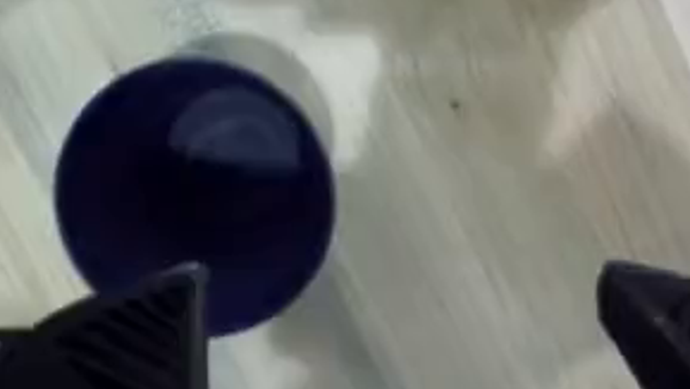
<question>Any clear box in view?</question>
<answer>no</answer>
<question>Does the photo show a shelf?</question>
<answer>no</answer>
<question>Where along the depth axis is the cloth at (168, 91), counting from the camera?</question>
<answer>not in the image</answer>
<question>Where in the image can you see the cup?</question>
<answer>(194, 194)</answer>
